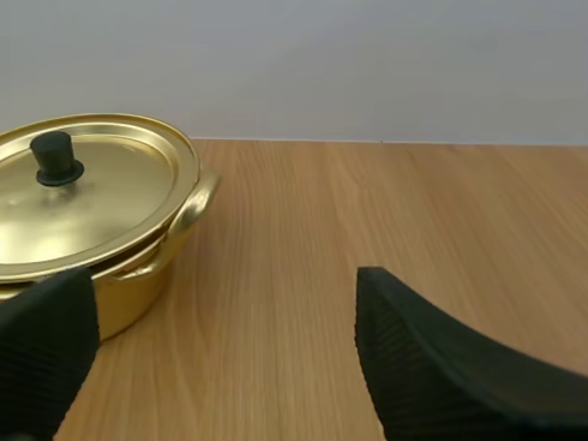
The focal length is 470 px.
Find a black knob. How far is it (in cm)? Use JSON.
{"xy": [58, 159], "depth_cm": 27.2}
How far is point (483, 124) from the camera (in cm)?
49.6
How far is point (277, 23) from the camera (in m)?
0.436
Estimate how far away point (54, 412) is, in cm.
9.6
